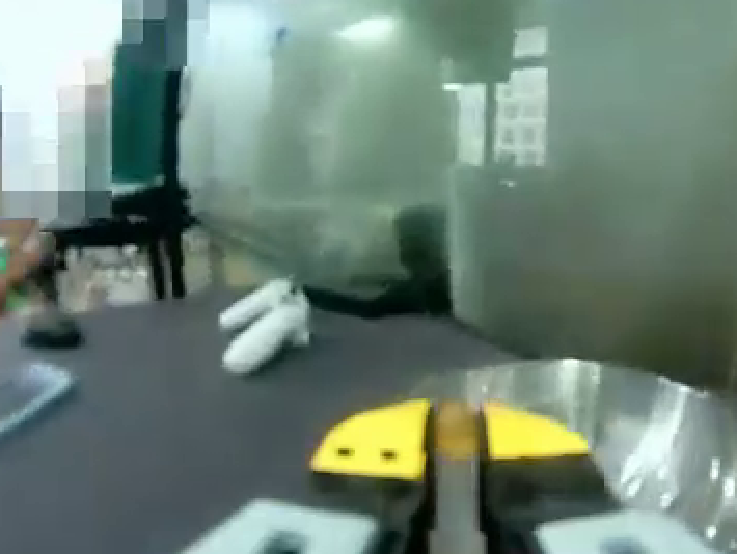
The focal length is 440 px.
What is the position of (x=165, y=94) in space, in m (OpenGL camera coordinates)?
(-0.422, 0.336, -0.750)

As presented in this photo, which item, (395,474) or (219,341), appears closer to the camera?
(395,474)

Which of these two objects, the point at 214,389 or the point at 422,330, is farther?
the point at 422,330

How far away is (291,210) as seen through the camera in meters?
1.01

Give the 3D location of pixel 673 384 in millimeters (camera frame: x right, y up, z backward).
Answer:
(172, -72, -205)

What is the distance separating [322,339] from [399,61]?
0.45 meters

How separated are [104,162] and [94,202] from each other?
7.1cm

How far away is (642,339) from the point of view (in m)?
0.42

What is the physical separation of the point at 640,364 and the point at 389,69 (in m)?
0.59

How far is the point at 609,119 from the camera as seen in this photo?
1.315ft

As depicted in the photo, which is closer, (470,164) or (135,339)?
(135,339)

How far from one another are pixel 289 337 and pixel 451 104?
387mm

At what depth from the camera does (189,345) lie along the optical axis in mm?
518

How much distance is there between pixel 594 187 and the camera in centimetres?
43.7

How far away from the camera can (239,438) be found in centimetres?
34.3

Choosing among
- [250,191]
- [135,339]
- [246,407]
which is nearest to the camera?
[246,407]

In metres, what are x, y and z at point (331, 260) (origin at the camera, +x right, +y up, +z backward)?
(-0.078, 0.033, -0.910)

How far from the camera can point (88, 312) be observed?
1.961ft

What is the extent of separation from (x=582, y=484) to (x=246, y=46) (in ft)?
4.51

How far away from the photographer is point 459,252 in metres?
0.64

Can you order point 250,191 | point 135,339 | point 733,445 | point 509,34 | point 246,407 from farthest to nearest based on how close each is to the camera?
point 250,191 > point 135,339 > point 509,34 > point 246,407 > point 733,445

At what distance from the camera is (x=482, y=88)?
1.741 ft

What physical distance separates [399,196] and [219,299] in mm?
351
